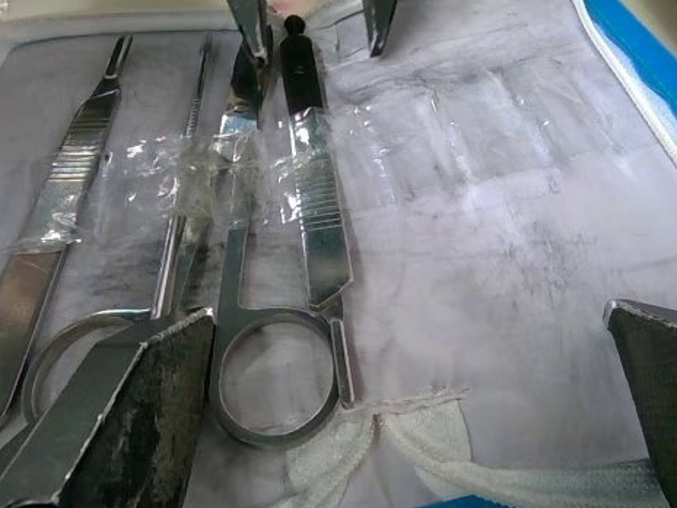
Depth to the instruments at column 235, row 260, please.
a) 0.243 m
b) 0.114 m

b

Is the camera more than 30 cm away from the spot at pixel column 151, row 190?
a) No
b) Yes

a

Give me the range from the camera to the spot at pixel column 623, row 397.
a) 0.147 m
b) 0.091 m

b

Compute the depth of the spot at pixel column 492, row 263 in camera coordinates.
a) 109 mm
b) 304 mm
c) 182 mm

a

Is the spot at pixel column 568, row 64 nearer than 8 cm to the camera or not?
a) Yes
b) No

b

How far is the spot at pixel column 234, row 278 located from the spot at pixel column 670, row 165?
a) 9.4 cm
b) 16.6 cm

a

